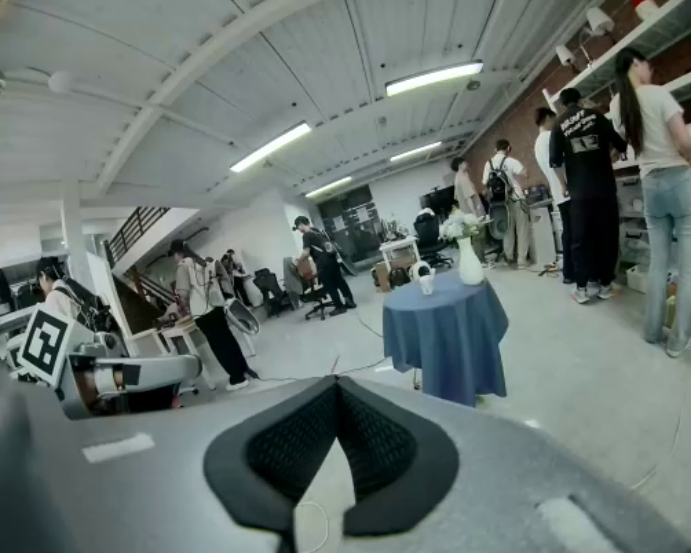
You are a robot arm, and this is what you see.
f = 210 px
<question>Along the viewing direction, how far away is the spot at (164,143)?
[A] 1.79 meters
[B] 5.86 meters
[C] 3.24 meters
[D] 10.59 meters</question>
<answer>[A]</answer>
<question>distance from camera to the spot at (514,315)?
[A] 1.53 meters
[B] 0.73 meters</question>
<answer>[A]</answer>
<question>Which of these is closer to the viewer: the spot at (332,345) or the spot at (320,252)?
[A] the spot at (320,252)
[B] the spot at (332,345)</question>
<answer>[B]</answer>
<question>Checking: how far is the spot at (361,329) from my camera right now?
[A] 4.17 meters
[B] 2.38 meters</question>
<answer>[B]</answer>
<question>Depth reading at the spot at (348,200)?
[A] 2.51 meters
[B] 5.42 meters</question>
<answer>[B]</answer>
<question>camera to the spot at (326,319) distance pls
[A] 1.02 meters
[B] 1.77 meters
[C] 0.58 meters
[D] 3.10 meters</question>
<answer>[D]</answer>
